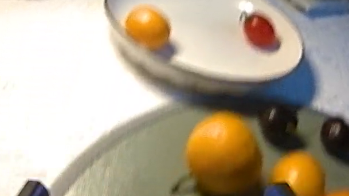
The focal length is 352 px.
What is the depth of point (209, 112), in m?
0.244
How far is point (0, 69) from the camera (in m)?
0.235
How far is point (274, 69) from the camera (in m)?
0.285
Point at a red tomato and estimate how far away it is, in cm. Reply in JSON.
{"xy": [259, 29], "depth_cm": 30.4}
